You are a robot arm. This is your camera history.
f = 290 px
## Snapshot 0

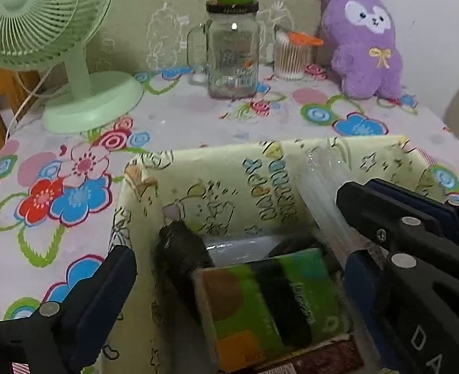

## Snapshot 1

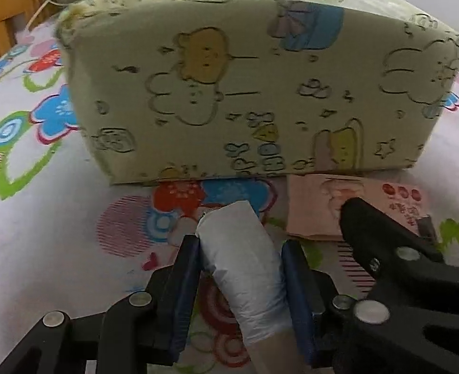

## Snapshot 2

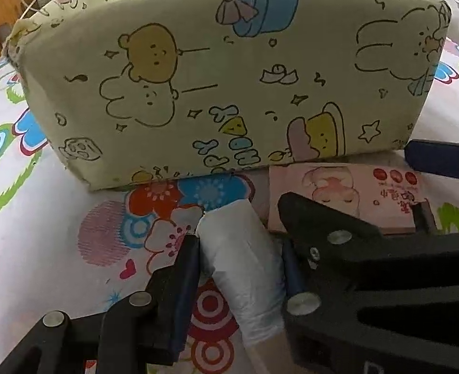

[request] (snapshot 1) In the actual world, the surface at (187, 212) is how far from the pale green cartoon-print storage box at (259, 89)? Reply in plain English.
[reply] Just about 73 mm.
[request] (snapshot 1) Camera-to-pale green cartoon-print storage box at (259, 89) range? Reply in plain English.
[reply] Roughly 117 mm.
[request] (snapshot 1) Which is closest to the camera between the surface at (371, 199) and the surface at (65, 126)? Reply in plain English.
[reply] The surface at (371, 199), I think.
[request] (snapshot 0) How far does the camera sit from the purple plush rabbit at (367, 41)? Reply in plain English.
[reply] Depth: 382 mm.
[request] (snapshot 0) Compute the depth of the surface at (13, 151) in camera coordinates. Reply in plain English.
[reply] The surface at (13, 151) sits about 342 mm away.
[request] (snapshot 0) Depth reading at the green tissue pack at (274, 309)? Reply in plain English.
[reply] Estimated at 137 mm.
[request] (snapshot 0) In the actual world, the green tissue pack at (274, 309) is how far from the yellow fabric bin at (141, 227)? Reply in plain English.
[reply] Looks like 84 mm.
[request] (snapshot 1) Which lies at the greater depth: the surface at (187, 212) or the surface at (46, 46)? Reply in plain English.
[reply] I'd go with the surface at (46, 46).
